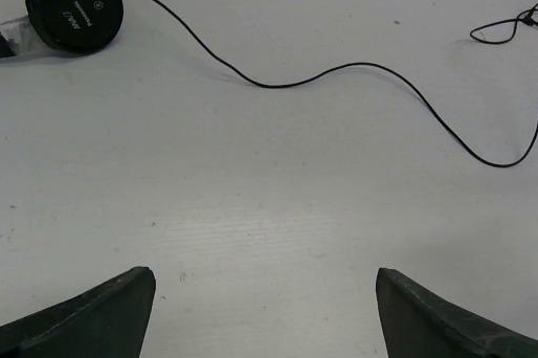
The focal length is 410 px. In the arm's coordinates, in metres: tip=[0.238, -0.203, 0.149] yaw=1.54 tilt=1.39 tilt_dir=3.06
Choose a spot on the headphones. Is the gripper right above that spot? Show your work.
Headphones: pixel (74, 12)
Going straight down, the gripper lands at: (218, 355)
Error right in the picture ≈ -0.135 m
Error up in the picture ≈ 0.242 m
Picture right, in the arm's axes = (cos(yaw), sin(yaw)) = (cos(1.54), sin(1.54)) = (0.031, 1.000)
Picture up, in the arm's axes = (-sin(yaw), cos(yaw)) = (-1.000, 0.031)
Move = error right * picture right + error up * picture up = -0.135 * (0.031, 1.000) + 0.242 * (-1.000, 0.031) = (-0.246, -0.127) m
Goal = tip + move = (0.238, -0.203) + (-0.246, -0.127) = (-0.008, -0.330) m
Length of the move = sqrt((-0.246)^2 + (-0.127)^2) = 0.277 m
Lined up (within 0.02 m)? 0.277 >= 0.02, so no
